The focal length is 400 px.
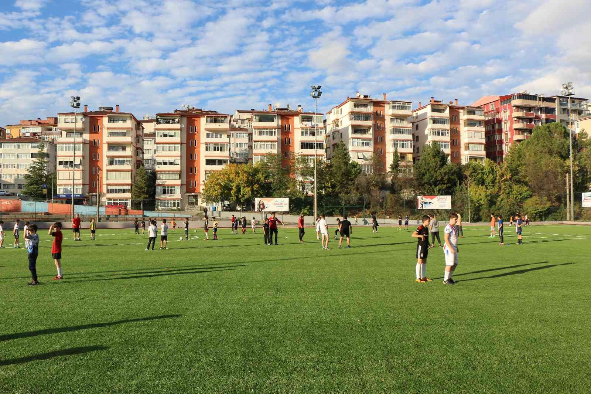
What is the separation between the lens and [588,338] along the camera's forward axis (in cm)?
618

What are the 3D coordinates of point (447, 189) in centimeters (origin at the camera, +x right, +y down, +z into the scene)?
(2609, -137, 6838)

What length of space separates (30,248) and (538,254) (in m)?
19.5

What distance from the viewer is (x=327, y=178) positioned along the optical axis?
6481 cm

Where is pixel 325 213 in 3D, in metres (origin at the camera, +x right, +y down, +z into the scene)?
(4.23, 2.29, 56.59)

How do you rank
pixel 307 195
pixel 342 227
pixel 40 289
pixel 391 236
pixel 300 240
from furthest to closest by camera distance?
pixel 307 195, pixel 391 236, pixel 300 240, pixel 342 227, pixel 40 289

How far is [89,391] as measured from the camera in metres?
4.59

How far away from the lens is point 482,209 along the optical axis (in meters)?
57.6

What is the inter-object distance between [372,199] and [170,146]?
1579 inches

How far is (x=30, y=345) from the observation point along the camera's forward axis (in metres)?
5.97

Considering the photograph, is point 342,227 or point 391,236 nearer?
point 342,227

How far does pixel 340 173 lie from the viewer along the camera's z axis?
64.8 meters

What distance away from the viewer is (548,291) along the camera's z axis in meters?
9.62

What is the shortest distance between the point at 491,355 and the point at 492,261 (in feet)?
36.2

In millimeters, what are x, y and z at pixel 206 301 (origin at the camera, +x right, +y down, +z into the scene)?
(-1952, 2301, 8734)

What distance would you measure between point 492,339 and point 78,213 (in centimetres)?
6341

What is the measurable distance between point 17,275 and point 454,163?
240 ft

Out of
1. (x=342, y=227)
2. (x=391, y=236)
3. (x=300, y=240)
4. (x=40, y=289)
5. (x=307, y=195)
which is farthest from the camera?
(x=307, y=195)

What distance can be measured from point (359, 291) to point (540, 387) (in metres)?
5.38

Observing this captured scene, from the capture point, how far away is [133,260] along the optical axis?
643 inches

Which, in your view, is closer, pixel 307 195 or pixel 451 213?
pixel 451 213

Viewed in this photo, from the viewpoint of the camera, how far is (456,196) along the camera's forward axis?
6106 centimetres

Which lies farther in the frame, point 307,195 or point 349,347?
point 307,195
